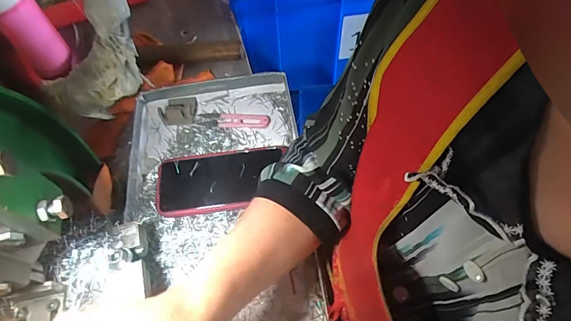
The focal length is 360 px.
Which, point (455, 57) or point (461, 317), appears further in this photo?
point (461, 317)

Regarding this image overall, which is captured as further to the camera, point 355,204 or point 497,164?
point 355,204

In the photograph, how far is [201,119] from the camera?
19.71 inches

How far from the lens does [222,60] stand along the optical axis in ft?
1.797

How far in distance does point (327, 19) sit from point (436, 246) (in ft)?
1.632

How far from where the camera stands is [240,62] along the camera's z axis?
1.797 ft

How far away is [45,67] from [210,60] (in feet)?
0.844

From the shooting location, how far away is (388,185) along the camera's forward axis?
248mm

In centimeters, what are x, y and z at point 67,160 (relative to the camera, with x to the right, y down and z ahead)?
(-24.2, 0.0, 39.6)

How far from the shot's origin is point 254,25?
23.41 inches

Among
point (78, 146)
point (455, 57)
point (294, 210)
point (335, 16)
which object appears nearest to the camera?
point (455, 57)

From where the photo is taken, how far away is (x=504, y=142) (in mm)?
167

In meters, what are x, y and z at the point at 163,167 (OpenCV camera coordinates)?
(-0.151, 0.009, 0.441)

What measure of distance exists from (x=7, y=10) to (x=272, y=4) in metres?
0.357

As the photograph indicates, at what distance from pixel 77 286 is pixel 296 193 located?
0.220 m

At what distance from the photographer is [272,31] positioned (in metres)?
0.616

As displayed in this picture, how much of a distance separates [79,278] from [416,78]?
1.095 feet

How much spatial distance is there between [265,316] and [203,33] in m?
0.452

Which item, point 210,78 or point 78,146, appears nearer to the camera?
point 78,146

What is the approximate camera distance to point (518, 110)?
0.161 meters

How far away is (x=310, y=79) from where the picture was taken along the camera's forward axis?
0.739 metres

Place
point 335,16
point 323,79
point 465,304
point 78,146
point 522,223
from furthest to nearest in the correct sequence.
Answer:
point 323,79
point 335,16
point 78,146
point 465,304
point 522,223

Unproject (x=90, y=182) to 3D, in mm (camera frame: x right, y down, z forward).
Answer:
(-235, 27, 429)
